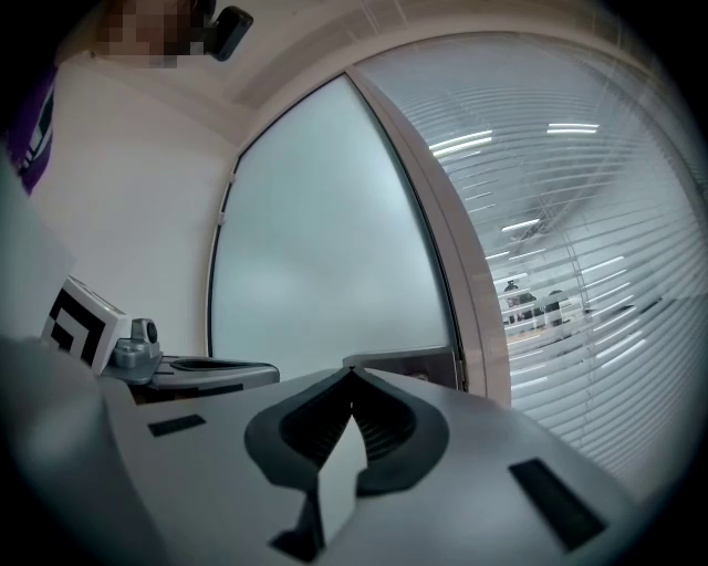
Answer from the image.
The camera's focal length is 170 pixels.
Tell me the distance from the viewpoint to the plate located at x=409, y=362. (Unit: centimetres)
21.9
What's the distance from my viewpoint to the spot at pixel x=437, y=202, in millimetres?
224
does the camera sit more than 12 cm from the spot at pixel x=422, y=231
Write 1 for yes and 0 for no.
1
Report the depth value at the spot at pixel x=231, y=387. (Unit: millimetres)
100
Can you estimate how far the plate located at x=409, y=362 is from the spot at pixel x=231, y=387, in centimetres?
21.4
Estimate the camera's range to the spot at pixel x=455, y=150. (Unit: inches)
8.8
